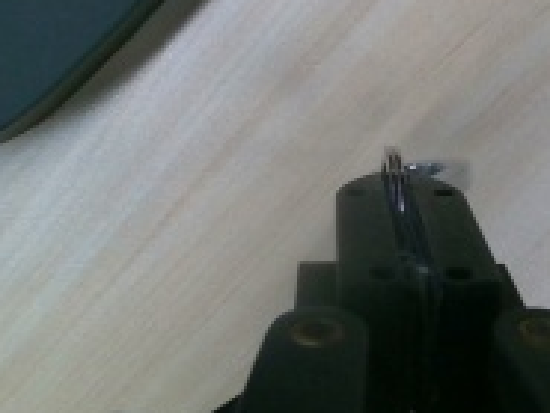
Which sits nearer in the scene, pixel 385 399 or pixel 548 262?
pixel 385 399

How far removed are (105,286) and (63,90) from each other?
0.056m

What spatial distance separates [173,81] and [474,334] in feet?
0.389

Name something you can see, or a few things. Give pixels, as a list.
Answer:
- thin metal ring (429,167)

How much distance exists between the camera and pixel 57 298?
0.188m

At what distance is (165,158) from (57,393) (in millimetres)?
76

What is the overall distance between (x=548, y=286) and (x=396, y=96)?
0.075 metres

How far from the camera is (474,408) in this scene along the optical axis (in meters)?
0.082

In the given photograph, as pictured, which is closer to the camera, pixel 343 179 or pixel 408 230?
pixel 408 230

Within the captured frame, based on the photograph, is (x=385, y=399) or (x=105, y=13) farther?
(x=105, y=13)

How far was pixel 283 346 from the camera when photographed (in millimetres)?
71

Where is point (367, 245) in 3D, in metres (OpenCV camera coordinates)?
(0.013, 0.005, 0.092)

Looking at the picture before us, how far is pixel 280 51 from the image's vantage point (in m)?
0.173

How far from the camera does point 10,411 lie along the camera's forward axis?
19.6cm

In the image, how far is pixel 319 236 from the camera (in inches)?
7.29

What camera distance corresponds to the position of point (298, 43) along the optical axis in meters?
0.173

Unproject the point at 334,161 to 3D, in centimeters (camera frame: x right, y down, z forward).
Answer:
(1.7, -1.3, 18.0)

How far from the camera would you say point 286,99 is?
176 millimetres
